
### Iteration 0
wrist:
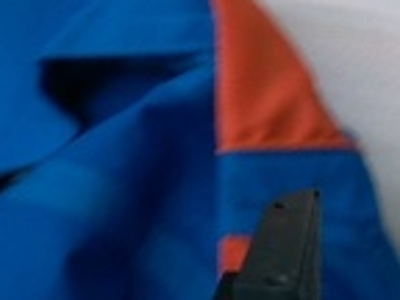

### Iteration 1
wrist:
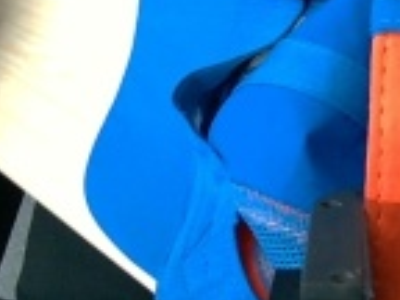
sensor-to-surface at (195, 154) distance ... 0.247m
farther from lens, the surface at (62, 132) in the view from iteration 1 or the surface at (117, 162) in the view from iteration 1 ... the surface at (62, 132) in the view from iteration 1
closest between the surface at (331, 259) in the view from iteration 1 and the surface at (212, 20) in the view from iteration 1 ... the surface at (331, 259) in the view from iteration 1
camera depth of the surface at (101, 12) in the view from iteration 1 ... 0.338m
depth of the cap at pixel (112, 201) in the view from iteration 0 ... 0.190m
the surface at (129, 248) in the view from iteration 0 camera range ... 0.195m
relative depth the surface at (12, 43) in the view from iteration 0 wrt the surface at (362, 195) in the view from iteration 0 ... 0.121m
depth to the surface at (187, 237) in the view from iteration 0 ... 0.201m
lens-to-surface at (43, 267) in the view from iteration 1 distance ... 0.424m
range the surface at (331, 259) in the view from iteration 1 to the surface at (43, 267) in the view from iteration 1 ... 0.369m
